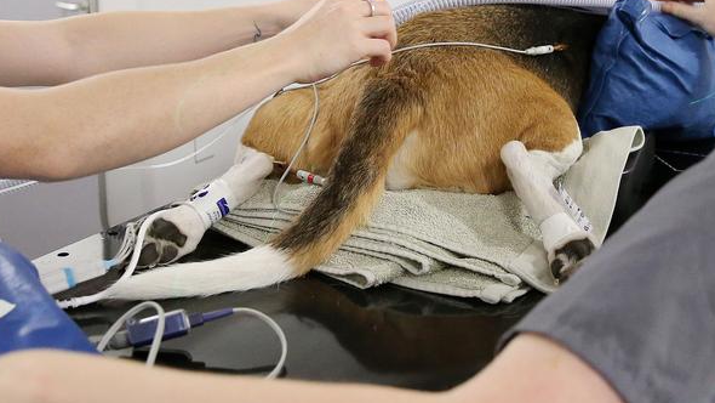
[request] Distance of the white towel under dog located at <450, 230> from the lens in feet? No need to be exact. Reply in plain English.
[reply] Depth: 5 ft.
